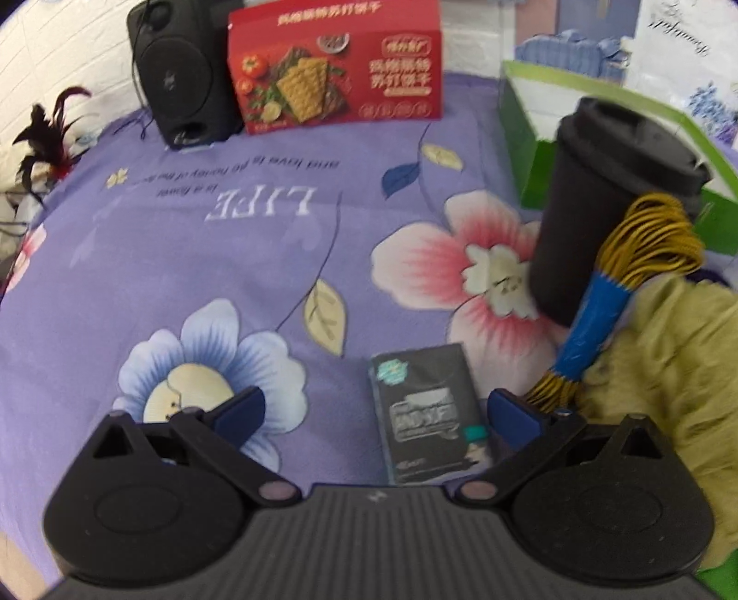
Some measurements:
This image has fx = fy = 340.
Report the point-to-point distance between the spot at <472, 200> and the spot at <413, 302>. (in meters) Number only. 0.108
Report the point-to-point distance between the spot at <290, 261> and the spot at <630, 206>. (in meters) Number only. 0.200
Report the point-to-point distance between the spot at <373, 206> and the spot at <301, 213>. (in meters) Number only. 0.055
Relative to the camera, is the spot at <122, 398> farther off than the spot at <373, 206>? No
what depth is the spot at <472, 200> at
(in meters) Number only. 0.253
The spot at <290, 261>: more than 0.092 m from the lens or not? Yes
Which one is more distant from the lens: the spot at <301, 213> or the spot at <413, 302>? spot at <301, 213>
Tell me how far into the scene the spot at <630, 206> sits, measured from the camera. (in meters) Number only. 0.102
